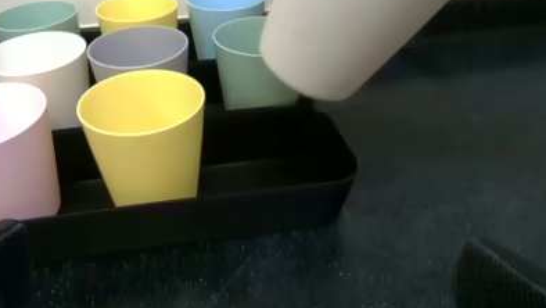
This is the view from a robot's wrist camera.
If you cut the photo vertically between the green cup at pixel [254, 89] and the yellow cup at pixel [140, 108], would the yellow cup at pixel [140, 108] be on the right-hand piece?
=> No.
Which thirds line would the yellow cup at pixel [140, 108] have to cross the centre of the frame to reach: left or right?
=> Right.
